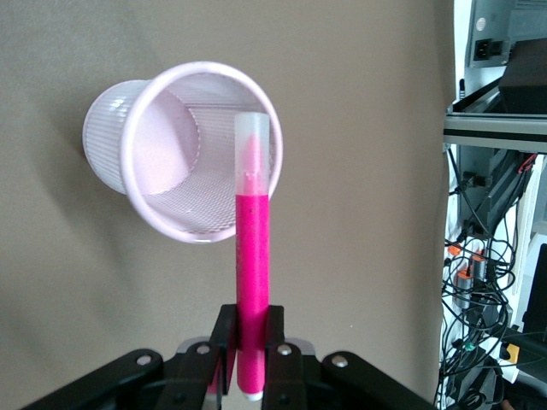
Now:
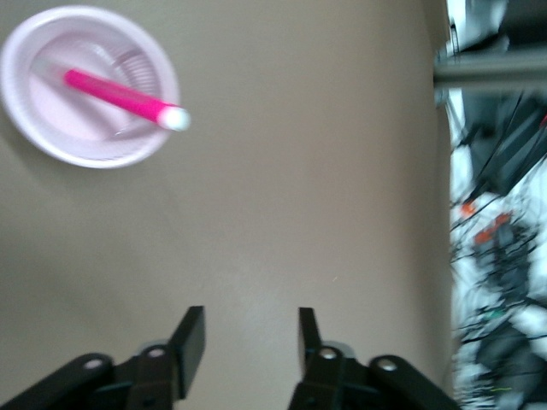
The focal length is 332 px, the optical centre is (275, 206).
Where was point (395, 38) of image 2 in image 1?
[417, 90]
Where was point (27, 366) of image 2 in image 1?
out of view
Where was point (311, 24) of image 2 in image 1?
[354, 72]
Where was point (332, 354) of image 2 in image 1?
on the gripper
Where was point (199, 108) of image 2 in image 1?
hidden
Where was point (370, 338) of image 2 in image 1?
hidden
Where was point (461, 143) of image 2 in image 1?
[455, 190]
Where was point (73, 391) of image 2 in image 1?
on the gripper
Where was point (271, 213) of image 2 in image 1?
[303, 265]
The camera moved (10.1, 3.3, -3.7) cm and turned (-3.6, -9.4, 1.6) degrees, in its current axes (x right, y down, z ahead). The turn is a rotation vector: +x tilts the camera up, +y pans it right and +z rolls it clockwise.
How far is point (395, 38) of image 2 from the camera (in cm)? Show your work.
Same point in image 1: (417, 90)
Lens distortion: small
Without the rotation = (417, 90) rotated by (3.6, 9.4, -1.6) degrees = (488, 49)
Disparity in x = 488 - 395 = 93 px
Pixels from centre = 488 - 275 = 213 px
Depth = (focal length * move right - pixels from centre * move ahead) / disparity = (332 * 10.1 - 213 * (-3.7)) / 93 = (3353.2 - (-788.1)) / 93 = 4141.3 / 93 = 44.5 cm
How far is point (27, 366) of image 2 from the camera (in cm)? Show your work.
Same point in image 1: out of view, so can't triangulate
Depth by eye: about 30.8 cm
